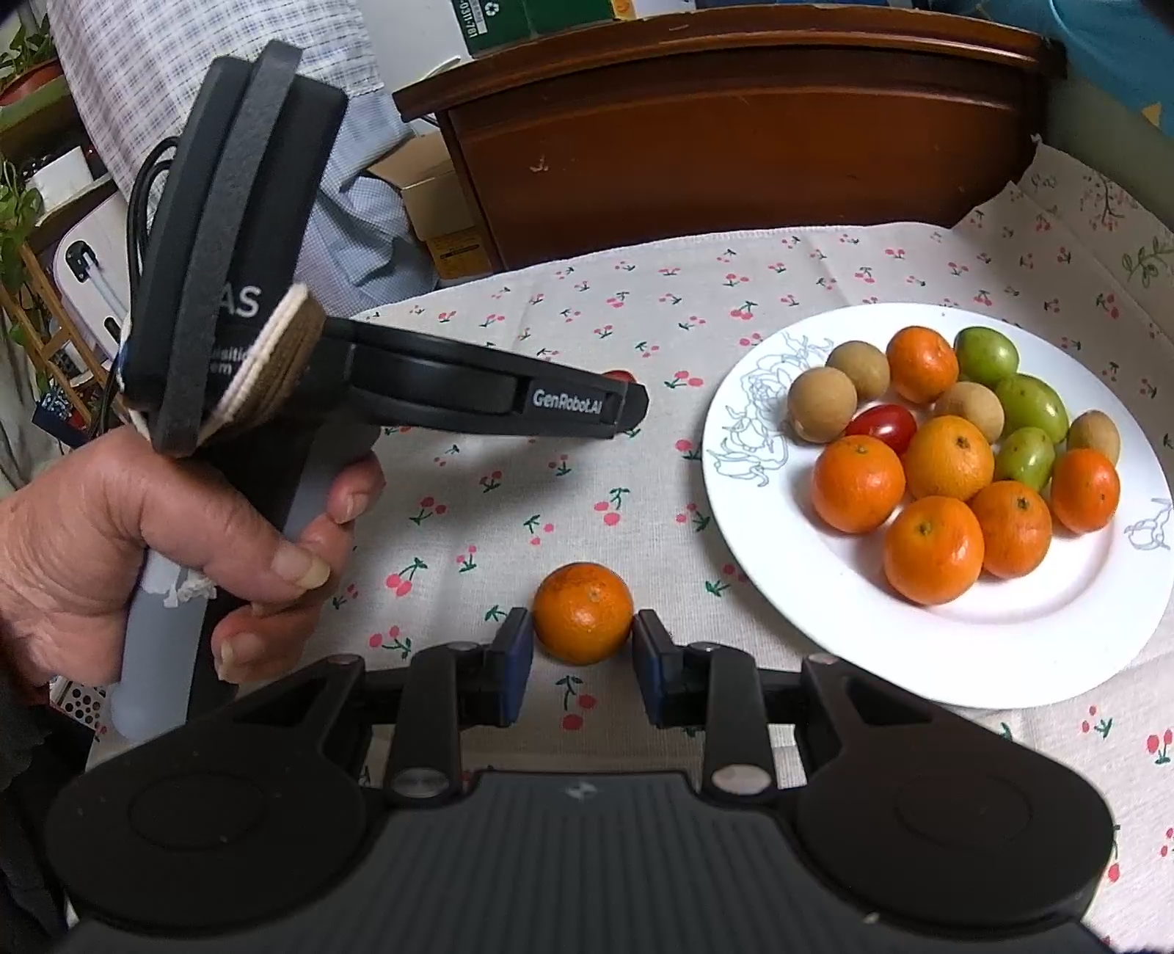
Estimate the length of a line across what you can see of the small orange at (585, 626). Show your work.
Physical span: about 2.8 cm
Edges: (574, 563), (593, 664)
Span in pixels = sqrt((593 - 574)^2 + (664 - 563)^2) = 103 px
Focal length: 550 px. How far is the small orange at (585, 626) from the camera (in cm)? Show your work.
Distance = focal length * physical span / span in pixels = 550 * 2.8 / 103 = 15.0 cm
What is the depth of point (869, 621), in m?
0.141
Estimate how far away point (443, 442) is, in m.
0.266
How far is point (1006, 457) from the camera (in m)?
0.150
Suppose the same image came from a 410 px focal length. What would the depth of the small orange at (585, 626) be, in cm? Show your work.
Distance = focal length * physical span / span in pixels = 410 * 2.8 / 103 = 11.1 cm
